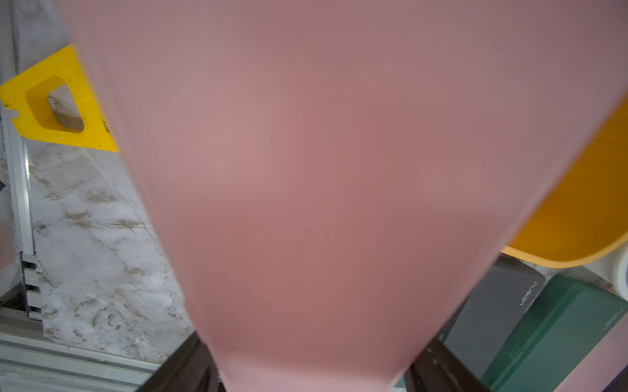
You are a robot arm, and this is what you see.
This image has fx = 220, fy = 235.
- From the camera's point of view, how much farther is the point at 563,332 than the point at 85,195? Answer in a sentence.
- My estimate is 3.8 cm.
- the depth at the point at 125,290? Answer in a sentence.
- It's 23.0 cm away.
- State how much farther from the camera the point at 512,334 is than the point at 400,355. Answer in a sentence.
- My estimate is 20.4 cm.
